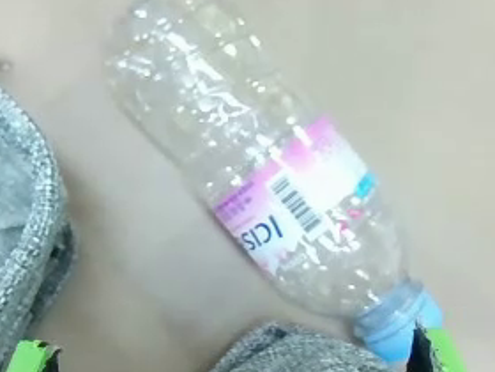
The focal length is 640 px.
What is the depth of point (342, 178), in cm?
22.4
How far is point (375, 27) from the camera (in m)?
0.29
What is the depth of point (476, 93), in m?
0.29
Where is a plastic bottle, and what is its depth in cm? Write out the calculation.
Pixel: (273, 167)
Edge pixels: (223, 222), (333, 128)
Size in the image = √((333 − 223)² + (222 − 128)²) = 145 px
Actual size ≈ 5.3 cm
Distance = focal length × actual size ÷ size in the image = 640 × 5.3 ÷ 145 = 23.4 cm
